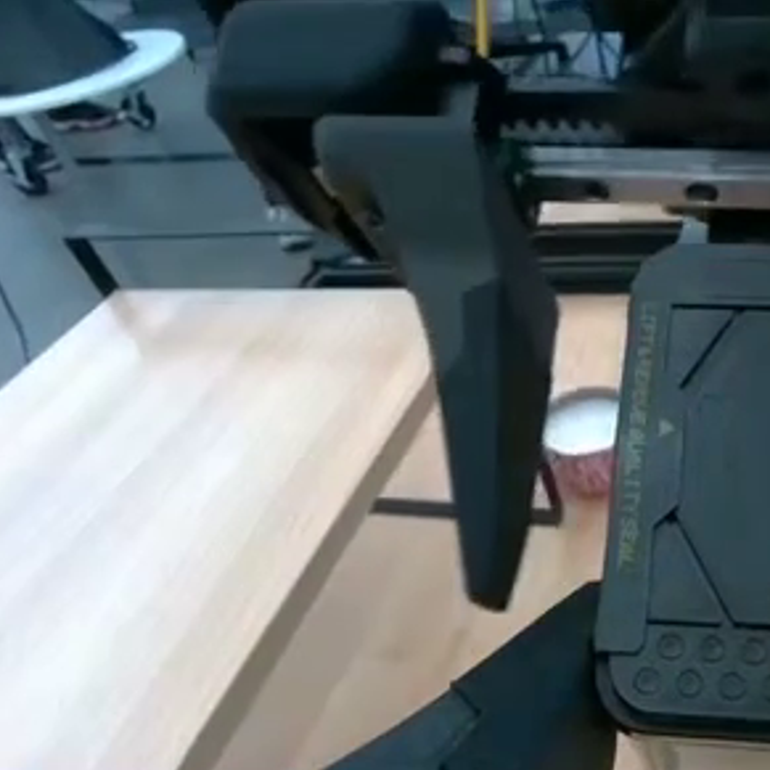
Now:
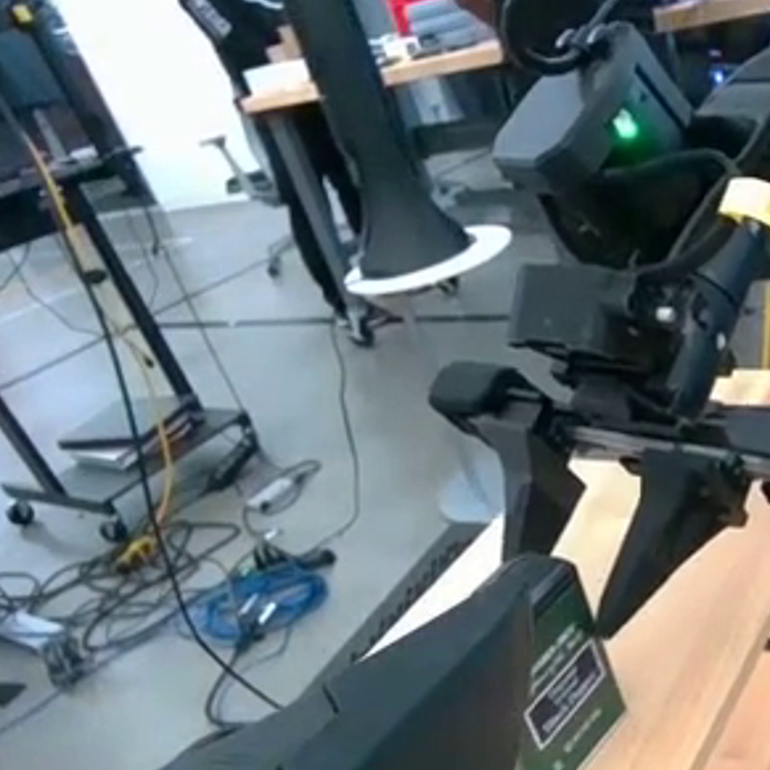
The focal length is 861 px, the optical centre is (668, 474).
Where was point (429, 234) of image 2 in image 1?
[69, 40]
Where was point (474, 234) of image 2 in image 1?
[134, 40]
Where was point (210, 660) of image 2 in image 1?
out of view
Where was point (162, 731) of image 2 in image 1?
out of view
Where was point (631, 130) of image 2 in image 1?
out of view
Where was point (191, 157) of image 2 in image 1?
out of view
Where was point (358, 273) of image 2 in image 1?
out of view
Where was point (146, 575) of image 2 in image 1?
out of view
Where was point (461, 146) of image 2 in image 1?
out of view
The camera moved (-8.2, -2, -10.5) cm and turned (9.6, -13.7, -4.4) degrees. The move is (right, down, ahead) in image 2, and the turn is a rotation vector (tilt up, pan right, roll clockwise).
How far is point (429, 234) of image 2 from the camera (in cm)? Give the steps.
Match in image 1: (69, 40)
Lens distortion: too large to triangulate
Depth ≈ 193.8 cm
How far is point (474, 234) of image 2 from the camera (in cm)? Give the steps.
Match in image 1: (134, 40)
Lens distortion: too large to triangulate
Depth ≈ 207.1 cm
